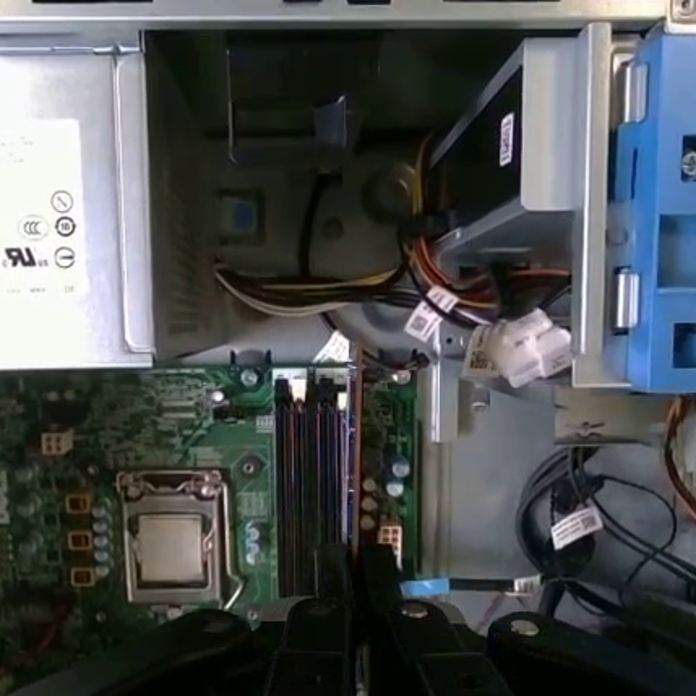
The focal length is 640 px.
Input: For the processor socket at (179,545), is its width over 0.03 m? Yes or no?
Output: yes
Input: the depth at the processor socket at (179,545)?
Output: around 0.310 m
